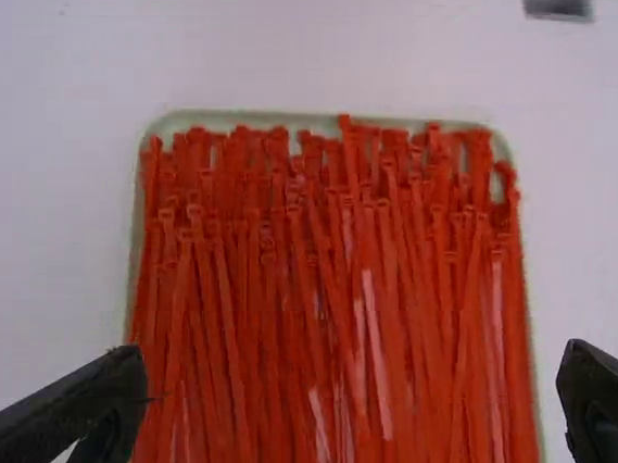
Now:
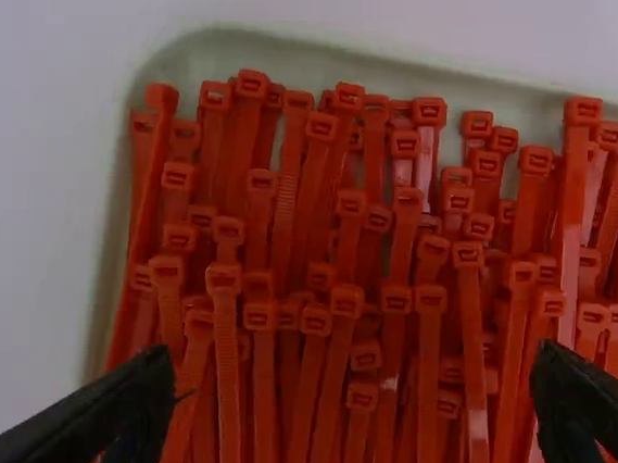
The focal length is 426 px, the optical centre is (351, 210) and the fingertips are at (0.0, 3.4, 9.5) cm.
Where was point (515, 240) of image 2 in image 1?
[330, 181]
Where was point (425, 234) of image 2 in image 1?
[287, 185]
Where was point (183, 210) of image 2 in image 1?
[170, 189]
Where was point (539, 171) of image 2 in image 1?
[333, 149]
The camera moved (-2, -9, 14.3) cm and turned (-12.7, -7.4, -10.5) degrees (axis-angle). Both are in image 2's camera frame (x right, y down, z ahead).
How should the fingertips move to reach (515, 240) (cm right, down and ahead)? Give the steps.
Match in image 1: (330, 181)
Lens distortion: small
Without the rotation = (330, 181) rotated by (12.7, 7.4, 10.5) degrees = (400, 85)
Disparity in y = 85 - 240 = -155 px
Pixels from centre = 85 - 210 = -125 px
Depth = (focal length · move down - pixels from centre · move ahead) / disparity = (426 · (-9) - (-125) · 14.3) / (-155) = (-3834 - (-1787.5)) / (-155) = -2046.5 / (-155) = 13.2 cm
Right of the camera = (x - centre x) · depth / focal length = (515 - 351) · 13.2 / 426 = 5.1 cm
Down from the camera = (y - centre y) · depth / focal length = (240 - 210) · 13.2 / 426 = 0.9 cm
Offset = (right, down, depth) - fingertips = (5.1, 0.9, 13.2) - (0.0, 3.4, 9.5) = (5.1, -2.5, 3.7) cm
Would the fingertips close on that exact spot? no
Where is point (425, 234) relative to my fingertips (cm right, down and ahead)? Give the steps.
Match in image 1: (287, 185)
Lens distortion: small
Without the rotation = (287, 185) rotated by (12.7, 7.4, 10.5) degrees = (356, 82)
Disparity in y = 82 - 234 = -152 px
Pixels from centre = 82 - 210 = -128 px
Depth = (focal length · move down - pixels from centre · move ahead) / disparity = (426 · (-9) - (-128) · 14.3) / (-152) = (-3834 - (-1830.4)) / (-152) = -2003.6 / (-152) = 13.2 cm
Right of the camera = (x - centre x) · depth / focal length = (425 - 351) · 13.2 / 426 = 2.3 cm
Down from the camera = (y - centre y) · depth / focal length = (234 - 210) · 13.2 / 426 = 0.7 cm
Offset = (right, down, depth) - fingertips = (2.3, 0.7, 13.2) - (0.0, 3.4, 9.5) = (2.3, -2.7, 3.7) cm
Would the fingertips close on that exact spot? no
